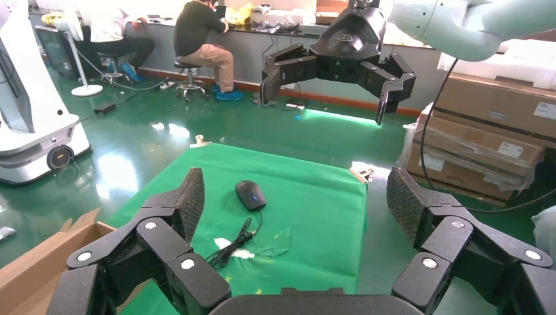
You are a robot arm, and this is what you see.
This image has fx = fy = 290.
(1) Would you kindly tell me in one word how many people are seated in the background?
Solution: Two
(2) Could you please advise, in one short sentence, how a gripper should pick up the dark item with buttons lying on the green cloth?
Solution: Grip it gently by its sides and lift slowly so its cable doesn't snag.
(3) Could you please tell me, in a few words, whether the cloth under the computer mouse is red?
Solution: No, it's green.
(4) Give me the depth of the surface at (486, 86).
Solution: approx. 1.55 metres
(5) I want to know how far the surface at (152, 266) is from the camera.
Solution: approx. 0.10 metres
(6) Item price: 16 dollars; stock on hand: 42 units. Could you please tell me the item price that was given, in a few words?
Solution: 16 dollars
